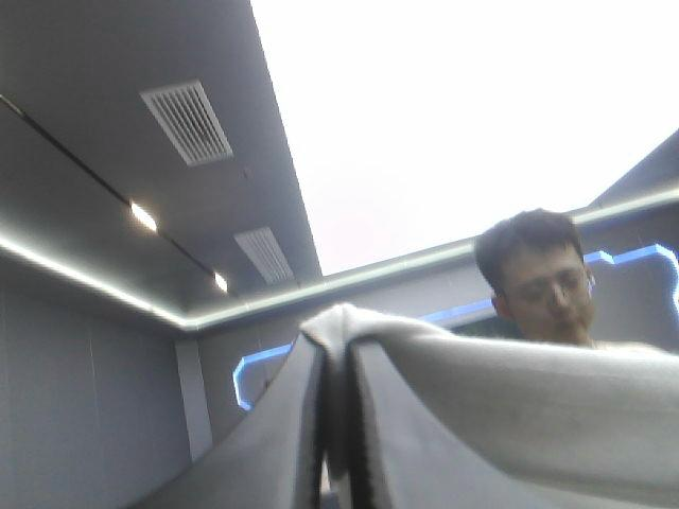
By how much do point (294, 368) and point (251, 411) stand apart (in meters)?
0.015

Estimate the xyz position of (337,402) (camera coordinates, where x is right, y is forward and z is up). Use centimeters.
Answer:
(0.1, 10.9, -3.6)

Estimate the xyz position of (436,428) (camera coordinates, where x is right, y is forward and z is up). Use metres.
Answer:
(0.015, 0.078, -0.030)

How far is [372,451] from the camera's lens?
0.072 metres

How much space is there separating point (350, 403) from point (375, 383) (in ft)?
0.039

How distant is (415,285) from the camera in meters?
4.739

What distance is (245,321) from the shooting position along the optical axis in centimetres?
505.7

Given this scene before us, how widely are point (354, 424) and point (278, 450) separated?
0.025 m

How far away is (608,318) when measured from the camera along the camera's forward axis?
4.041 meters

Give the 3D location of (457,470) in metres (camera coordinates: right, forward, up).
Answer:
(0.015, 0.066, -0.030)

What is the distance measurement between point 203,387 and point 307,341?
16.925ft

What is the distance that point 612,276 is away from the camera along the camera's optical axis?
13.722 feet

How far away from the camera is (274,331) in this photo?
499.9 cm

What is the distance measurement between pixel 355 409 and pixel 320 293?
190.57 inches

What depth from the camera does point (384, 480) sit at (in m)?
0.064

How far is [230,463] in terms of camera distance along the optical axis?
0.068 meters

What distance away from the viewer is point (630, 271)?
13.746 ft
